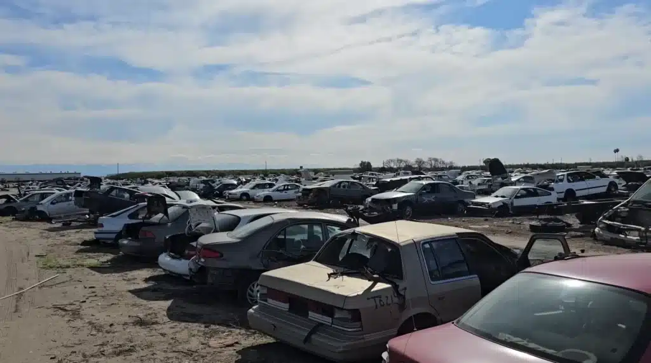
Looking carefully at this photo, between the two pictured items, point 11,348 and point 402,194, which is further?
point 402,194

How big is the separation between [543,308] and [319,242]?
516 centimetres

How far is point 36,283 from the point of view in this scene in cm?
1077

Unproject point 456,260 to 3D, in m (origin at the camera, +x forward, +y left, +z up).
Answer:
(6.13, -1.46, -0.89)

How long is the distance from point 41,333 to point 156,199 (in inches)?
222

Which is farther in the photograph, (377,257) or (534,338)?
(377,257)

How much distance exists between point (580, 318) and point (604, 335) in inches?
8.2

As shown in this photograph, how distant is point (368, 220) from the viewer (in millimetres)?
10805

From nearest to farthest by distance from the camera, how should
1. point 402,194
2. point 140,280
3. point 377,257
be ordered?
point 377,257 < point 140,280 < point 402,194

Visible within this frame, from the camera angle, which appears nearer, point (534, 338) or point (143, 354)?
point (534, 338)

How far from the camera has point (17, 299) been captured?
9.48 meters

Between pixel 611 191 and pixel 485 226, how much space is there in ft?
41.5

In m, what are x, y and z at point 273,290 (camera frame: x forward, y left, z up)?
(6.13, 0.58, -1.21)

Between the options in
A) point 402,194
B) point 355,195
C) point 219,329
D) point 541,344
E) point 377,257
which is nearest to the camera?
point 541,344

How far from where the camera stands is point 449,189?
81.8 feet

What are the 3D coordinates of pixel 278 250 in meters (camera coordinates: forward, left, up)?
(8.47, 0.73, -1.06)

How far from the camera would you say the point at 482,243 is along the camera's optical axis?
668 centimetres

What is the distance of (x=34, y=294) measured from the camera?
980 centimetres

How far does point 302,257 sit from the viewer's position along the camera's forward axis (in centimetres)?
844

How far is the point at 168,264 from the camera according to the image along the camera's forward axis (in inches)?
400

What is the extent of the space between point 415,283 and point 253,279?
339 cm

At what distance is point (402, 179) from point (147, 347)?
1164 inches

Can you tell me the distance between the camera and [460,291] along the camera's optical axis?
596 cm
